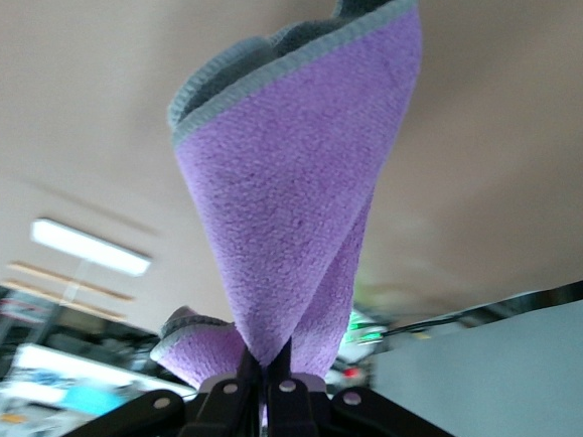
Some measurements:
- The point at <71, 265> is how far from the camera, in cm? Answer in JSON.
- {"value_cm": 98}
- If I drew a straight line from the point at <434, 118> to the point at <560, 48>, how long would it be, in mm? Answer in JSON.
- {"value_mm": 136}
